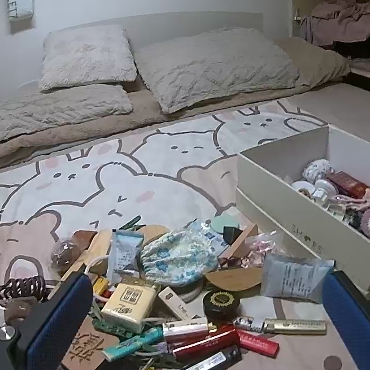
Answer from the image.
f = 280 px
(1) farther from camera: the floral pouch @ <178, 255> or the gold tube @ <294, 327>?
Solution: the floral pouch
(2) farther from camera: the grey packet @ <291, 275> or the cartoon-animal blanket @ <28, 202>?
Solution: the cartoon-animal blanket
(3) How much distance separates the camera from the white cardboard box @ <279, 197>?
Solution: approx. 16.0 in
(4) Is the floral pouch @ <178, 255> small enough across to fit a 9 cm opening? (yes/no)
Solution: no
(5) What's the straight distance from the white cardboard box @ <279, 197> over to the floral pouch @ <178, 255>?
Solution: approx. 6.8 in
